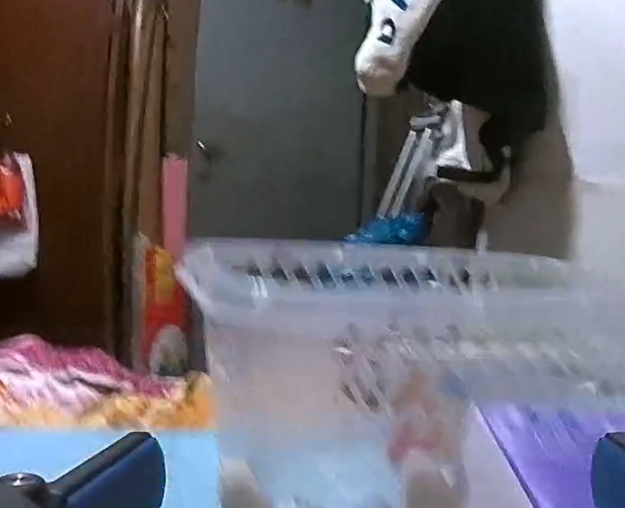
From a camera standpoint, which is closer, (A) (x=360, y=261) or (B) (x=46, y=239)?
(A) (x=360, y=261)

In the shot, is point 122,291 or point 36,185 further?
point 122,291

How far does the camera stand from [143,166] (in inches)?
107.46

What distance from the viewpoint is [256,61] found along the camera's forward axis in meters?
2.765

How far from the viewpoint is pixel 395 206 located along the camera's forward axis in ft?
6.998

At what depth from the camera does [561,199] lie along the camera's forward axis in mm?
1443

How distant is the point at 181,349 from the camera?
2693 mm

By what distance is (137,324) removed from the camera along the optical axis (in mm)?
2621

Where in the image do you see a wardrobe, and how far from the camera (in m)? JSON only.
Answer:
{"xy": [14, 78], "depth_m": 2.277}

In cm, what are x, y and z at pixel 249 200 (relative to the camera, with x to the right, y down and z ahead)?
(-26.2, -22.1, 282.7)

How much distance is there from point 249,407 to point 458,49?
1.268 meters

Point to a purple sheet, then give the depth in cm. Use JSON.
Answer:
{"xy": [548, 466], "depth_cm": 20.7}

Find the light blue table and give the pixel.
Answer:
(35,461)

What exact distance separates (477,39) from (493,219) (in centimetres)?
51.0

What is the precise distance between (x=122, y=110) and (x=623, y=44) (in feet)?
6.532

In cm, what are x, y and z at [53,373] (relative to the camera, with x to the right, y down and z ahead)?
(-50.9, 22.5, 124.1)

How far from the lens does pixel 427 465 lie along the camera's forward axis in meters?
0.261

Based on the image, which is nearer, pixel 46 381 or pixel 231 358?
pixel 231 358

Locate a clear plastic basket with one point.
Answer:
[377, 314]

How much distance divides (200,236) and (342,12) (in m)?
1.141

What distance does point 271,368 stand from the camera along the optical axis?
0.959 feet
